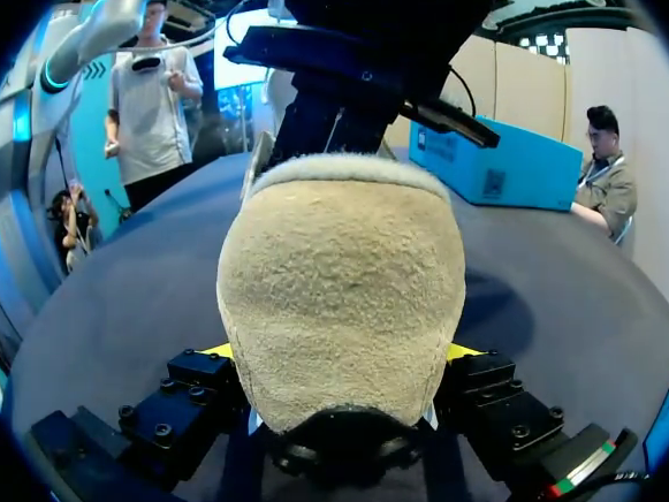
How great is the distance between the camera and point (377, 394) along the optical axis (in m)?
0.056

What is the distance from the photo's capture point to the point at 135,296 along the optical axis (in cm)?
17.9

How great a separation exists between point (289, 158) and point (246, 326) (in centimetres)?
7.2

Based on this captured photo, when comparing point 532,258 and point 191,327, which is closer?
point 191,327

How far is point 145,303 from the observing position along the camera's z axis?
17.2cm

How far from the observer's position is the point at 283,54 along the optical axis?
0.249ft

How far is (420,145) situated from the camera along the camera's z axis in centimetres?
52.6

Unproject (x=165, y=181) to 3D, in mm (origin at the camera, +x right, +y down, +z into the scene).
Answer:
(-779, -318, 883)

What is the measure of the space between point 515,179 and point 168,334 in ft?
1.616

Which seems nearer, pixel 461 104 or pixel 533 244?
pixel 533 244

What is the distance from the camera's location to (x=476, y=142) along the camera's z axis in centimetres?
9.3

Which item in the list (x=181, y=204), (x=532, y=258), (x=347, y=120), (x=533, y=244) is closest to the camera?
(x=347, y=120)

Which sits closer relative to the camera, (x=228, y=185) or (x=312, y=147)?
(x=312, y=147)

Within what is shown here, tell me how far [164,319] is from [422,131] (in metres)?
0.602

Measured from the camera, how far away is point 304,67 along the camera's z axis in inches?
3.10

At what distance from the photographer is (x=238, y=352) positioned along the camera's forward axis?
61mm

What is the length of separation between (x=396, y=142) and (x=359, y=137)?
205.6 cm

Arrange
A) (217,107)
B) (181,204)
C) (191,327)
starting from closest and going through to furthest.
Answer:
(191,327)
(181,204)
(217,107)

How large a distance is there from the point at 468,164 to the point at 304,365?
0.393 meters

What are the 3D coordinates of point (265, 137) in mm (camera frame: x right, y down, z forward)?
(-37, -59, 114)

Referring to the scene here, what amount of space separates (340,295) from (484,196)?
0.377 metres

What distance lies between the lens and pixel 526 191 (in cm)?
31.9

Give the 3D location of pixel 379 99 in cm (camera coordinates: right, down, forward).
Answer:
(1.7, -6.0, 8.1)
